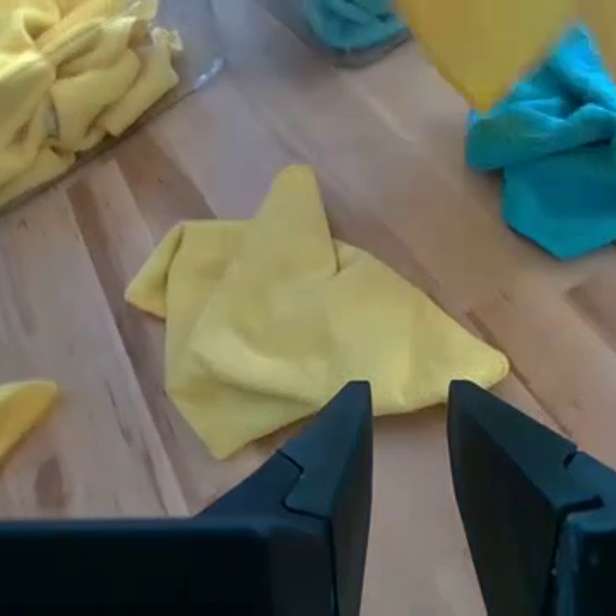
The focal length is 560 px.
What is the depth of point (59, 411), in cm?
32.7
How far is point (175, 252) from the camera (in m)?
0.35
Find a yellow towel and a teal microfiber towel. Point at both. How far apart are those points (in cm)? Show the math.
Yellow towel: at (295, 317), depth ≈ 28.4 cm
Teal microfiber towel: at (356, 24), depth ≈ 41.6 cm
Gap in the image plane ≈ 22.0 cm
Depth gap = 41.6 - 28.4 = 13.2 cm
Straight-line distance = sqrt(gap in the image plane^2 + depth gap^2) = sqrt(22.0^2 + 13.2^2) = 25.7 cm
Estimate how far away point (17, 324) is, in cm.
36.7
